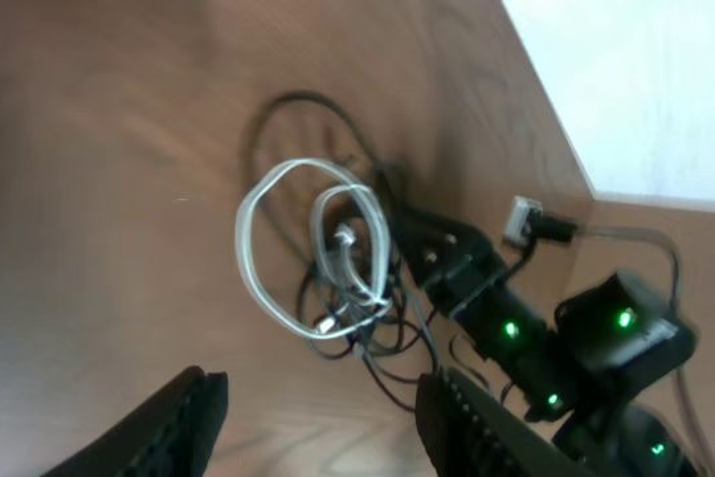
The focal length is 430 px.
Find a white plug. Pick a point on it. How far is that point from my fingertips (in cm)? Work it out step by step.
Where the fingertips would meet: pixel (319, 391), depth ≈ 9.5 cm
White plug: pixel (524, 206), depth ≈ 36.9 cm
Forward = object depth − fingertip depth = 36.9 − 9.5 = 27.4 cm
Right of the fingertips ≈ 17.4 cm
Down from the fingertips ≈ -6.2 cm
Total distance = √(forward² + right² + down²) = √(27.4² + 17.4² + (-6.2)²) = 33.0 cm
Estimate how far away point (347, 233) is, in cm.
38.5
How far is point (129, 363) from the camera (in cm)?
27.6
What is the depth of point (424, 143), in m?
0.467
